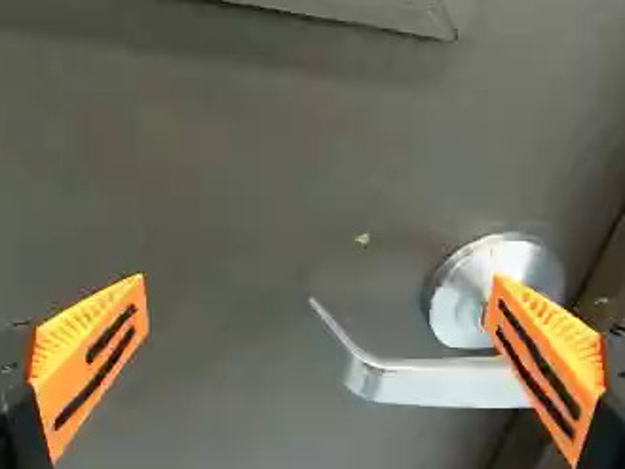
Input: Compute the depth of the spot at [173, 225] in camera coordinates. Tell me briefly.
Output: Estimated at 23.0 cm.
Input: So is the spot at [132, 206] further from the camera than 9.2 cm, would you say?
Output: yes
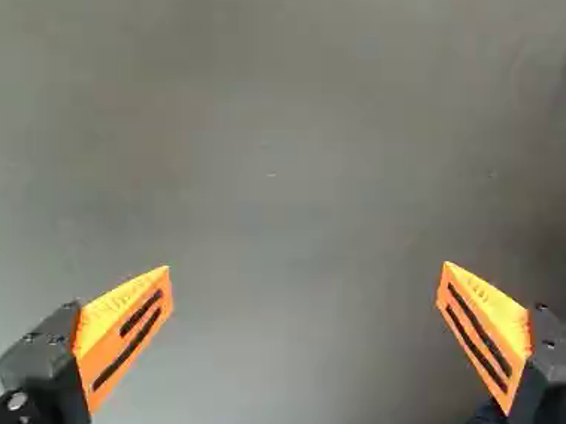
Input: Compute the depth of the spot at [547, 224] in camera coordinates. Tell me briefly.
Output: Estimated at 29.2 cm.
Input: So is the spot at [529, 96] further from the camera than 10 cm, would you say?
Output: yes
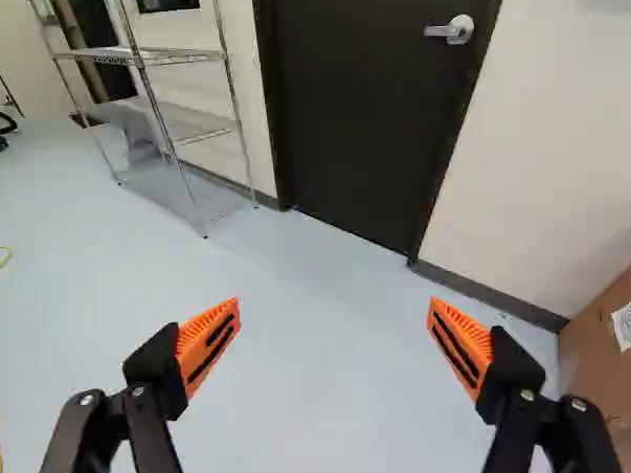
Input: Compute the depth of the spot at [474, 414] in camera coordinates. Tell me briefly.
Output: Estimated at 74.0 cm.
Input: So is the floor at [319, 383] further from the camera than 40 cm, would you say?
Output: yes
